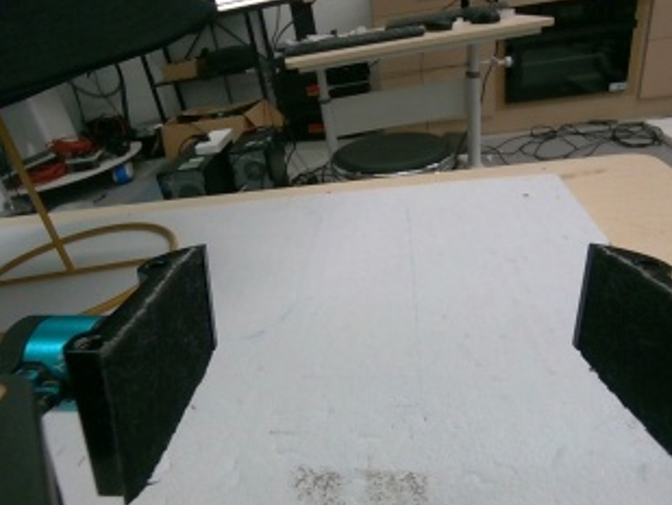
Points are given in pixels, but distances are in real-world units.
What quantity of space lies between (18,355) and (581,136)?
8.861 feet

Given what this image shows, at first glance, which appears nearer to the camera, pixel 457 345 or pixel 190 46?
pixel 457 345

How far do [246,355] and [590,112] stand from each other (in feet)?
8.996

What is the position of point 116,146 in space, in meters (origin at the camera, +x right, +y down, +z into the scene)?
(-1.382, -0.666, 3.001)

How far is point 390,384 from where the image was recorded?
22.1cm

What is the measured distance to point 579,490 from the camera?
6.37 inches

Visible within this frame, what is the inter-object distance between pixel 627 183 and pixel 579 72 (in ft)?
8.013

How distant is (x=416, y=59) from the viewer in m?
2.420

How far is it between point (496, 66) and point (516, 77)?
0.134 metres

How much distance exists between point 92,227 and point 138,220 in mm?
51

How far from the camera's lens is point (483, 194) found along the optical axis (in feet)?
1.273

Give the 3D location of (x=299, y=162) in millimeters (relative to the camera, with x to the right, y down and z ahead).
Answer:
(-207, -512, 2689)

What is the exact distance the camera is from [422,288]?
28.5 centimetres

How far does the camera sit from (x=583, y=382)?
20.3 centimetres

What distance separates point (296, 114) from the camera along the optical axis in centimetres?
275.8

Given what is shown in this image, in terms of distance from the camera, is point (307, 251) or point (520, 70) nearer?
point (307, 251)

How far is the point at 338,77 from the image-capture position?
253.1 cm

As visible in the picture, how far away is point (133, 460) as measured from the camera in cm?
7.0

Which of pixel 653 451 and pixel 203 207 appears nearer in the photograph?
pixel 653 451

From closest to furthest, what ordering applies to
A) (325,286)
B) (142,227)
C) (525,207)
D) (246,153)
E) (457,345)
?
1. (457,345)
2. (325,286)
3. (525,207)
4. (142,227)
5. (246,153)

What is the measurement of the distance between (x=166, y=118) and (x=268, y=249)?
333.7 centimetres

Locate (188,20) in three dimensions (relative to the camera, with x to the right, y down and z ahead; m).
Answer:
(-0.084, -0.131, 0.269)

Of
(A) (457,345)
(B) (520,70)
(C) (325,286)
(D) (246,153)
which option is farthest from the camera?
(B) (520,70)
